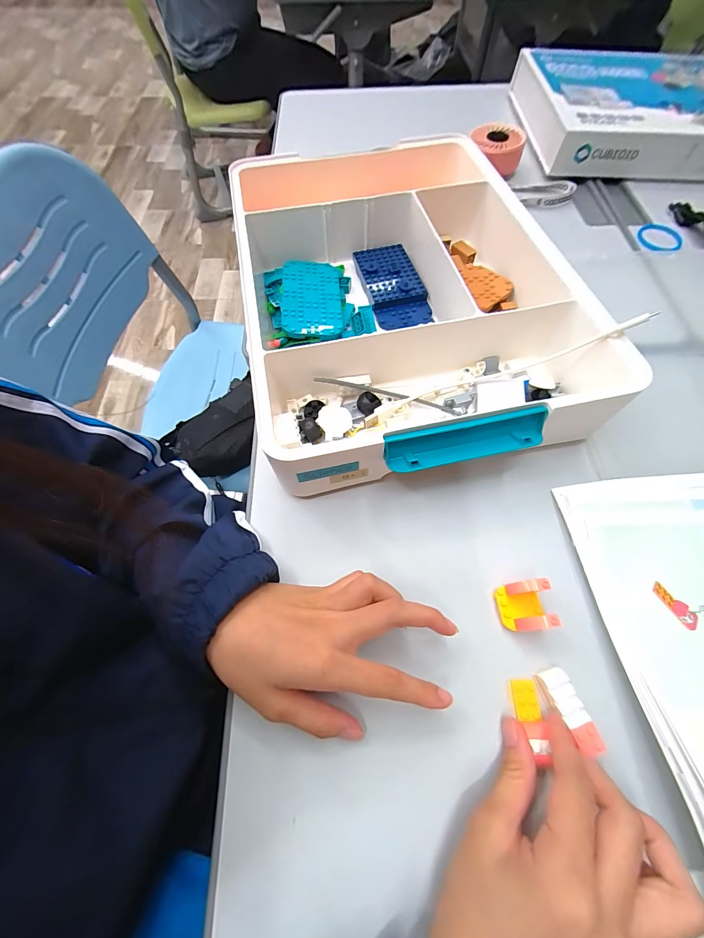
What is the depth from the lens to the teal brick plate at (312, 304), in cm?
38.2
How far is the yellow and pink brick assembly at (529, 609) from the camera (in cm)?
25.1
